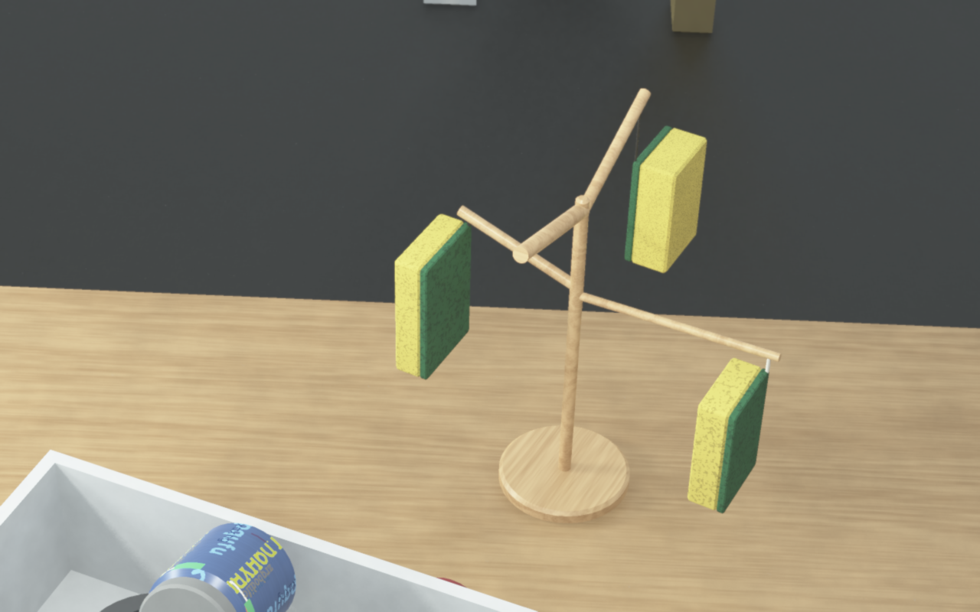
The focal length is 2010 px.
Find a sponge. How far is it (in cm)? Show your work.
Position in the image: (727, 434)
Opposite edges: (716, 509), (738, 360)
Size in pixels = √((738 - 716)² + (509 - 360)²) = 151 px
Real size ≈ 11.6 cm
Distance from the camera = focal length × real size / size in pixels = 2010 × 11.6 / 151 = 154.4 cm
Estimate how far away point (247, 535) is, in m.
1.424
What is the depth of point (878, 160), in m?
3.672
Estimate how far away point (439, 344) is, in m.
1.606
